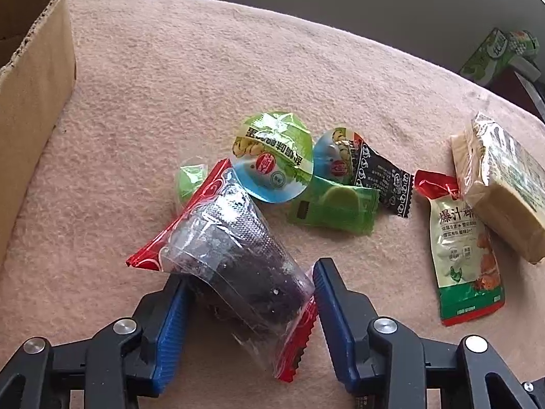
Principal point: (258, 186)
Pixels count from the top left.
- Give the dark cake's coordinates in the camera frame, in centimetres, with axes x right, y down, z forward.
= (-0.7, 2.2, 9.9)
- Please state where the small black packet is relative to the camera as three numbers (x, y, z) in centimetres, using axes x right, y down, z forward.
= (6.7, -0.3, 15.9)
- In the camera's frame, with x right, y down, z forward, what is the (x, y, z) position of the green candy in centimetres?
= (3.7, 1.1, 14.8)
